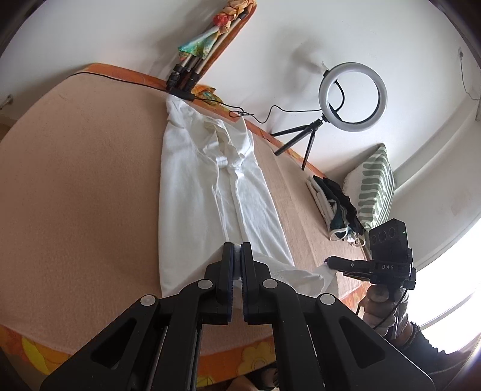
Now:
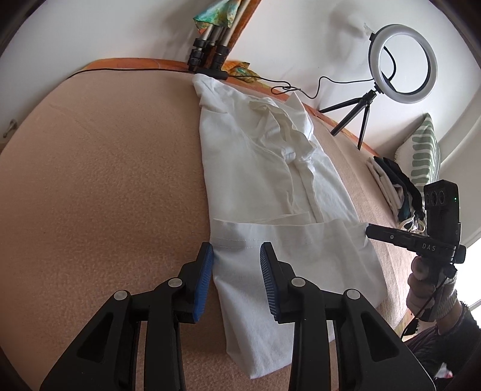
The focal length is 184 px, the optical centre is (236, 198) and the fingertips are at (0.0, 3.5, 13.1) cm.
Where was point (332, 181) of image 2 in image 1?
[257, 185]
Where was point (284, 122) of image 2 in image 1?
[224, 138]
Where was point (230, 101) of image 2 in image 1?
[189, 119]
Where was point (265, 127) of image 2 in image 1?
[209, 141]
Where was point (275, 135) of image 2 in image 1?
[214, 147]
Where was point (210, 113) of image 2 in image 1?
[173, 127]
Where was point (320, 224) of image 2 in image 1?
[237, 213]
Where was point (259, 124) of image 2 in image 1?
[206, 139]
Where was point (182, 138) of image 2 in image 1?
[150, 141]
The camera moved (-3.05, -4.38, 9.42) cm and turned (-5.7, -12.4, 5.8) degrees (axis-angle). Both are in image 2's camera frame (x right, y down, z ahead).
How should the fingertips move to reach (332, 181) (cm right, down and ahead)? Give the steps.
Same point in image 1: (257, 185)
Lens distortion: too large to triangulate
Depth ≈ 25.7 cm
Right of the camera ≈ 14.8 cm
Down from the camera ≈ -2.7 cm
From the fingertips = (right, down, depth) - fingertips = (14.8, -2.7, 25.7) - (0.0, 3.5, 13.1) = (14.8, -6.2, 12.6) cm
If I closed now, would that point be between the fingertips? no
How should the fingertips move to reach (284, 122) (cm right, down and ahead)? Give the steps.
Same point in image 1: (224, 138)
Lens distortion: too large to triangulate
Depth ≈ 23.0 cm
Right of the camera ≈ 6.5 cm
Down from the camera ≈ -10.4 cm
From the fingertips = (right, down, depth) - fingertips = (6.5, -10.4, 23.0) - (0.0, 3.5, 13.1) = (6.5, -13.9, 9.9) cm
If I closed now, would that point be between the fingertips? no
